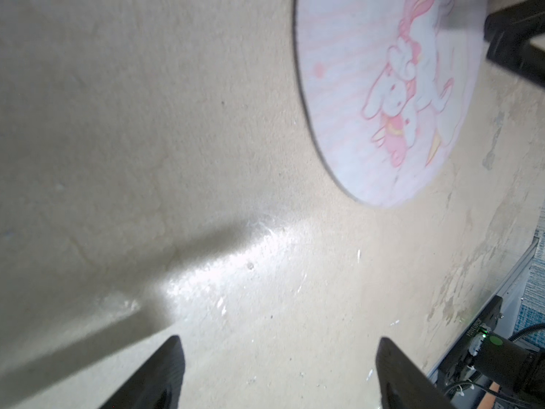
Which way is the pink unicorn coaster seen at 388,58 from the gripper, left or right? Right.
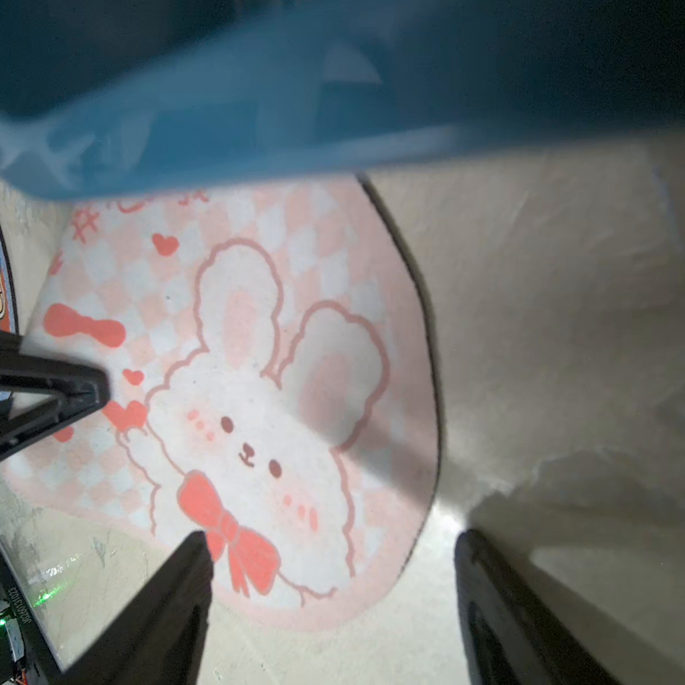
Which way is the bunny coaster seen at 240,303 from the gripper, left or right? Left.
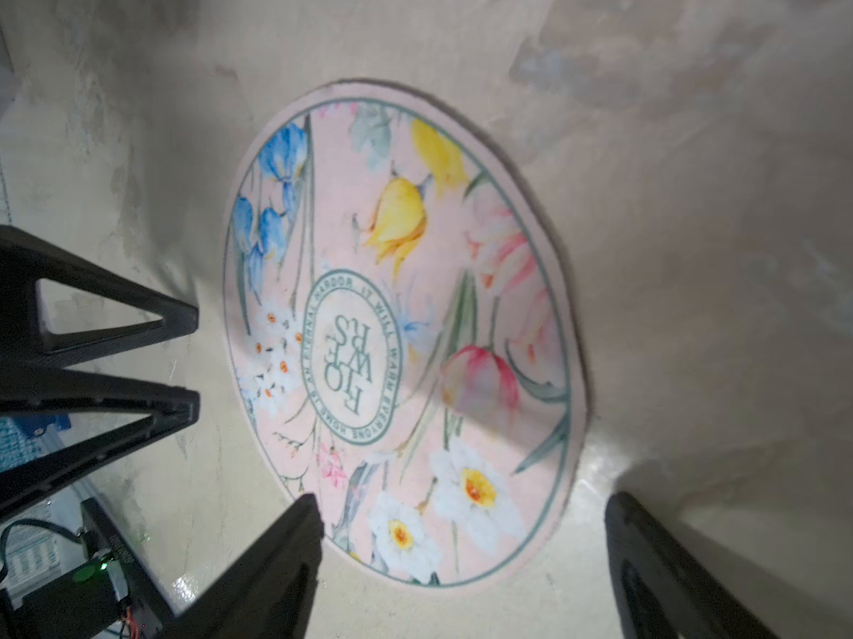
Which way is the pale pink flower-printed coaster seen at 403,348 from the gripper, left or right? Left.
